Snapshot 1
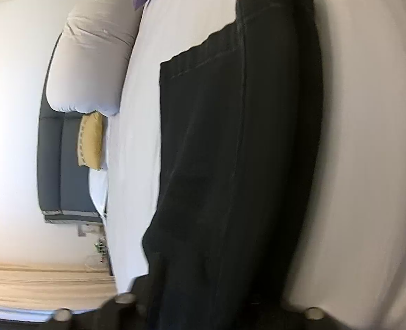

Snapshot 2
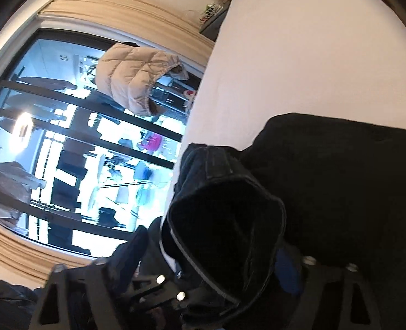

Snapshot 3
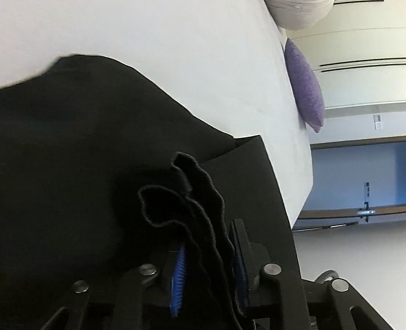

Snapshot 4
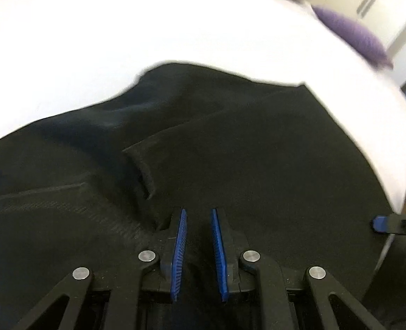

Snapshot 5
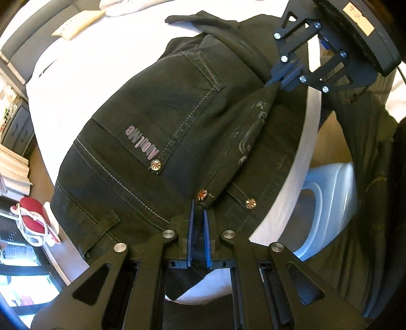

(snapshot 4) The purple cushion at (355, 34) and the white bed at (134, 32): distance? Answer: 3.0 ft
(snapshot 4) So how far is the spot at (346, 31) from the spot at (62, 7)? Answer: 3.4 ft
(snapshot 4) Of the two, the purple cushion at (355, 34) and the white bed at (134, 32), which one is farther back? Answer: The purple cushion
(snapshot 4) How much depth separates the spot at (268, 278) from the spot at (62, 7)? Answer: 0.7 ft
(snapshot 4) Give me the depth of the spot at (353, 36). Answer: 2.2 ft
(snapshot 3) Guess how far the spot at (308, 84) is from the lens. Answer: 3.0 ft
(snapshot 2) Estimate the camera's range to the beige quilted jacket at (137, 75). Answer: 3.1 ft
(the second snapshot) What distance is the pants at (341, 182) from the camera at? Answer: 0.4 ft
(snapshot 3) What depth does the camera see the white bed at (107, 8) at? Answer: 0.5 ft
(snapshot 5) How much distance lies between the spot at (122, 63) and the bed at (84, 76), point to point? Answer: 0.5 ft
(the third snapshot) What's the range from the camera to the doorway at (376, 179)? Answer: 7.8 ft
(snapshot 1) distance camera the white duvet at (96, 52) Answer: 2.4 ft
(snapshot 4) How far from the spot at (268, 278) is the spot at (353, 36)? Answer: 3.5 ft
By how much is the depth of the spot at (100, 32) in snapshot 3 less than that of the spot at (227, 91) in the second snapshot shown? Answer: 0.7 ft
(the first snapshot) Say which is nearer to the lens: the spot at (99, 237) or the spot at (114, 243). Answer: The spot at (114, 243)
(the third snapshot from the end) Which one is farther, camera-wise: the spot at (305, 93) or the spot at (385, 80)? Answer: The spot at (385, 80)
